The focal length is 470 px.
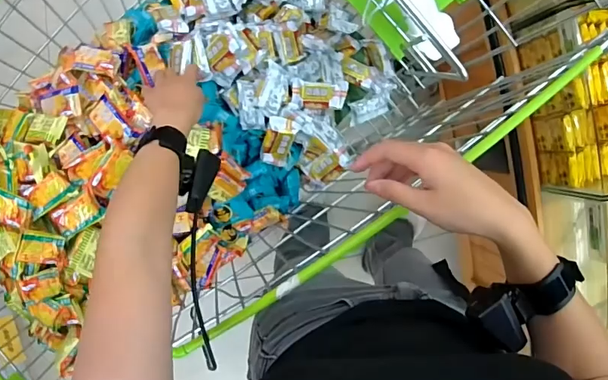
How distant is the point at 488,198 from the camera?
1.087ft

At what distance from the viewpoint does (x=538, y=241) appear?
0.325 metres

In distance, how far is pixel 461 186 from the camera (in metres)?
0.338

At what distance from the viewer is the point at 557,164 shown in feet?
2.296

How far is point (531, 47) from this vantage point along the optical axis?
692mm

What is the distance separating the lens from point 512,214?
0.328m

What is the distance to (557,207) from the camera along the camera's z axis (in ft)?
2.504

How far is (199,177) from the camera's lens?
0.490m

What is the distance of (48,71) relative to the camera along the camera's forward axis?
606 millimetres
